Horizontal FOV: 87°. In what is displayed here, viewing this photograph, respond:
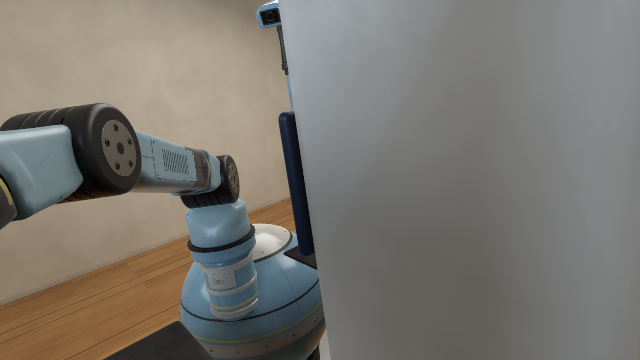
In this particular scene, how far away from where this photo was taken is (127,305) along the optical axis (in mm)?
2232

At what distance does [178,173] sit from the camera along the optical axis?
60.8 cm

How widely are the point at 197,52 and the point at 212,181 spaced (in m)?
2.855

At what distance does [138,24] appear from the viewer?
284.6 cm

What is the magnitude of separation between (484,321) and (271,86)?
12.362ft

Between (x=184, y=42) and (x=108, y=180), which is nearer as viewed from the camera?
(x=108, y=180)

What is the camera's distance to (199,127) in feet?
10.775

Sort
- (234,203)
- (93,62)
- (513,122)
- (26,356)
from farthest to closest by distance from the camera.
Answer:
(93,62), (26,356), (234,203), (513,122)

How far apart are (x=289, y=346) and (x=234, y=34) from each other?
321.2 centimetres

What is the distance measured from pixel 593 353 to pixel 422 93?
196mm

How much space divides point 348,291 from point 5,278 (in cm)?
317.1

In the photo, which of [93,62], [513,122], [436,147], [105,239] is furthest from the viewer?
[105,239]

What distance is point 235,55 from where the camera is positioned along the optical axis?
3.455m

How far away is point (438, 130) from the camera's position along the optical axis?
24.1cm

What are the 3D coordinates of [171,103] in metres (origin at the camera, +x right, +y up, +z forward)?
(-1.360, 0.701, 3.089)

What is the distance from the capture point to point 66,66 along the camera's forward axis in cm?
255.7

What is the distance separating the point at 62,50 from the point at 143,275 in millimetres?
1806

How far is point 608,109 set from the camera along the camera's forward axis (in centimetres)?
17.1

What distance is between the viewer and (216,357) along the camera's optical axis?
1002 millimetres

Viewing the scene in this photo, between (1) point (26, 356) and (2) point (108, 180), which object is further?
(1) point (26, 356)

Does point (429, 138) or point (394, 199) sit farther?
point (394, 199)

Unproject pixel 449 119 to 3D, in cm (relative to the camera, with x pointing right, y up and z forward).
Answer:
(8.9, 4.2, 23.2)

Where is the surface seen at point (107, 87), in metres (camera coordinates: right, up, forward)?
(-1.730, 0.753, 2.746)
